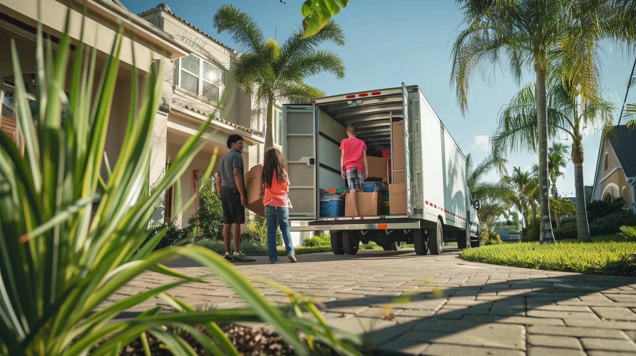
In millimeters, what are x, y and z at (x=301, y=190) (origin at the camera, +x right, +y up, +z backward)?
(-365, -277, -10000)

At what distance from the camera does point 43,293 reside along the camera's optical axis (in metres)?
1.36

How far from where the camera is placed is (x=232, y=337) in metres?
2.08

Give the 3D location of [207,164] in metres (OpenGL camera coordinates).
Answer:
(-4.26, 0.53, -17.25)

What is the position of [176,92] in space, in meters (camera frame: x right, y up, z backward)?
(-5.12, 3.09, -16.22)

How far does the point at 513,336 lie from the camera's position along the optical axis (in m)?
2.14

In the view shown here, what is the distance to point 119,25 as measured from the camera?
157cm

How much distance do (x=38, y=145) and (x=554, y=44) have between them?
15.4 m

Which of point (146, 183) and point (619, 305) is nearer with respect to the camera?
point (146, 183)

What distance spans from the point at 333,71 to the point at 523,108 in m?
7.87

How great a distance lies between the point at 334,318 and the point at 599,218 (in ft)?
75.4

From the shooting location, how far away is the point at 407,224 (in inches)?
351

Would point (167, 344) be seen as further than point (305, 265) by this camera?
No

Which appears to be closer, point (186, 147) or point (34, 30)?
point (186, 147)

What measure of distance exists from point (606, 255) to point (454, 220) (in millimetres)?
6874

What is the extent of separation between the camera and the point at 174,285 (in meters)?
1.55

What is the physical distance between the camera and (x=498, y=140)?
17.6m

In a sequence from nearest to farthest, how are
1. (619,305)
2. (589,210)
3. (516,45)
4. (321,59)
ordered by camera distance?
(619,305) < (516,45) < (321,59) < (589,210)

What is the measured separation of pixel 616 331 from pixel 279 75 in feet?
57.9

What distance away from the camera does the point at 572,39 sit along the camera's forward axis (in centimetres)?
1132

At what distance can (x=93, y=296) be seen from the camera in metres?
1.46

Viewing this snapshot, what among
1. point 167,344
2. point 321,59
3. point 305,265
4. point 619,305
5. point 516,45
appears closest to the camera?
point 167,344

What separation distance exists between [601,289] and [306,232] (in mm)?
20753
